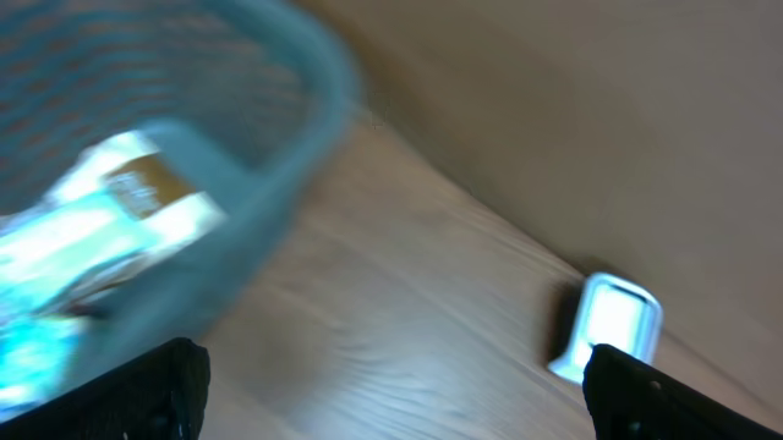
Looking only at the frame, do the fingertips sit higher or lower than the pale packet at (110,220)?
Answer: lower
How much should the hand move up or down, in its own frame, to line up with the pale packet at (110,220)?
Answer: down: 10.1 cm
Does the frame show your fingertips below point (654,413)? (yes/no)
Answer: no
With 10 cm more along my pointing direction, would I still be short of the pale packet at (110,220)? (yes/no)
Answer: yes
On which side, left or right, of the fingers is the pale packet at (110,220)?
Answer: left
